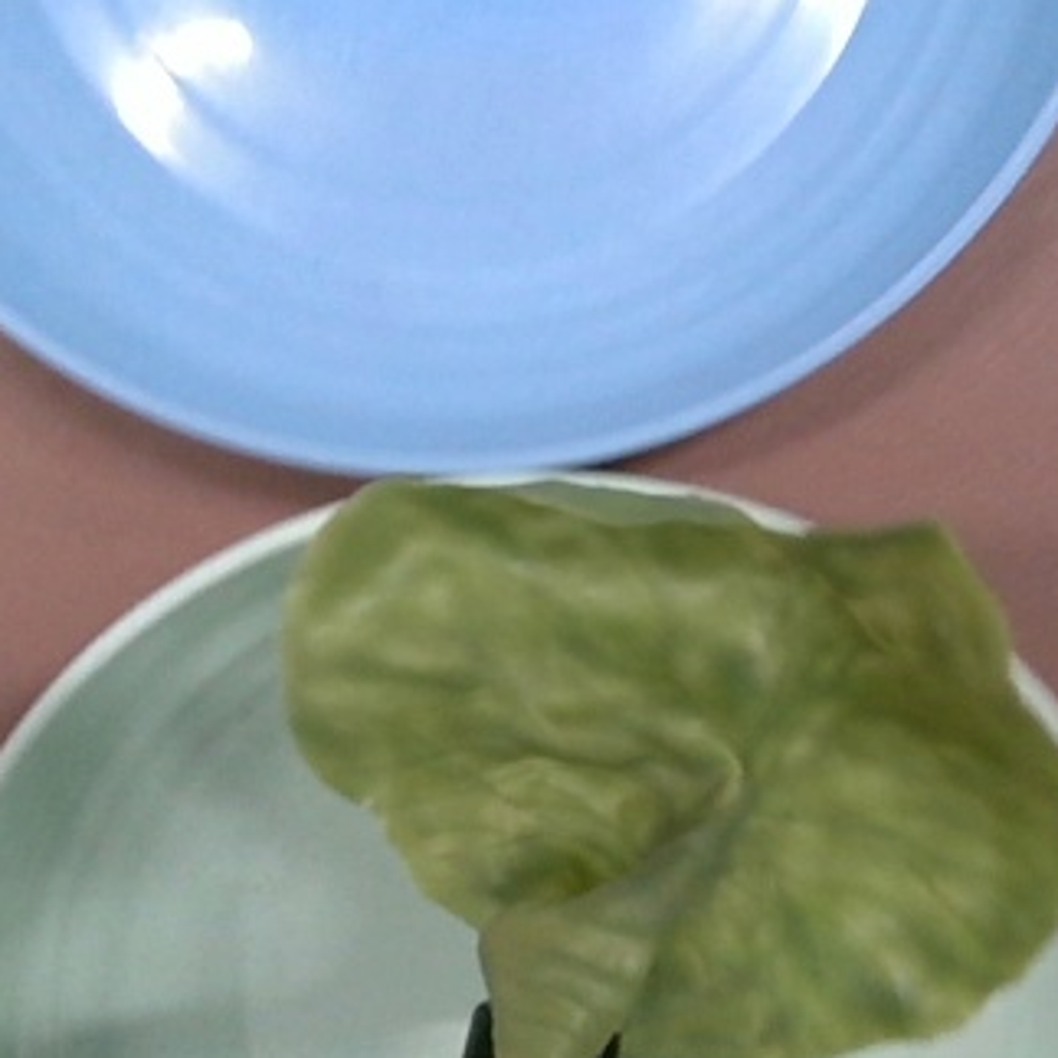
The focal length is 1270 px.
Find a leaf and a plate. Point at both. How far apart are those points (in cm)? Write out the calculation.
Leaf: pixel (735, 794), depth ≈ 14.1 cm
Plate: pixel (450, 142), depth ≈ 19.3 cm
Difference across the image ≈ 10.0 cm
Depth difference = 19.3 − 14.1 = 5.2 cm
Total distance = √(difference across the image² + depth difference²) = √(10.0² + 5.2²) = 11.3 cm
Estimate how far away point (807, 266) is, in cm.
18.8
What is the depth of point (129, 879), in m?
0.203
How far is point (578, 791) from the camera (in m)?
0.139
